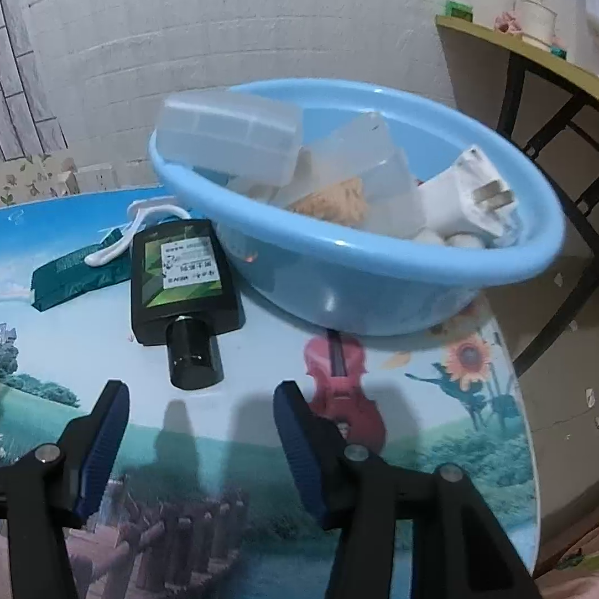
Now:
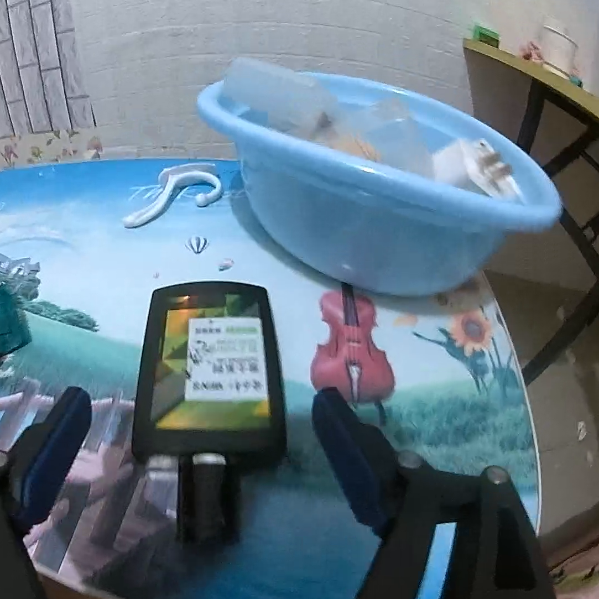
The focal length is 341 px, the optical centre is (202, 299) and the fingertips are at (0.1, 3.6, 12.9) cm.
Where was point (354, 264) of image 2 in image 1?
[339, 313]
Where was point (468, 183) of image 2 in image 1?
[462, 221]
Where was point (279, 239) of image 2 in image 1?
[256, 287]
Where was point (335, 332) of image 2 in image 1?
[321, 386]
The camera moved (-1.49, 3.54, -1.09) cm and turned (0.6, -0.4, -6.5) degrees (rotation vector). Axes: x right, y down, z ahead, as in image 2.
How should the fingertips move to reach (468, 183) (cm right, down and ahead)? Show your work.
Same point in image 1: (462, 221)
Lens distortion: too large to triangulate
Depth by eye ≈ 11.3 cm
Right of the camera ≈ 12.1 cm
Down from the camera ≈ -5.3 cm
Offset = (right, down, depth) − fingertips = (12.1, -5.3, 11.3) − (0.1, 3.6, 12.9) = (12.0, -8.9, -1.6) cm
Would closing now pinch that exact spot? no
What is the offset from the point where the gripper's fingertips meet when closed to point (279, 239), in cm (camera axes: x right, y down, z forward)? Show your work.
Same point in image 1: (256, 287)
Lens distortion: small
With the camera's turn undone = (256, 287) rotated by (-0.6, 0.4, 6.5) degrees = (259, 297)
Parallax in y = 297 − 239 = 58 px
Pixels from centre = 297 − 299 = -2 px
Depth = (focal length × move down − pixels from centre × move ahead) ÷ parallax = (341 × 3.54 − (-2) × (-1.09)) ÷ 58 = (1207.14 − 2.18) ÷ 58 = 1204.96 ÷ 58 = 20.8 cm
Right of the camera ≈ 4.9 cm
Down from the camera ≈ -3.7 cm
Offset = (right, down, depth) − fingertips = (4.9, -3.7, 20.8) − (0.1, 3.6, 12.9) = (4.8, -7.3, 7.9) cm
Would closing now pinch that exact spot? no
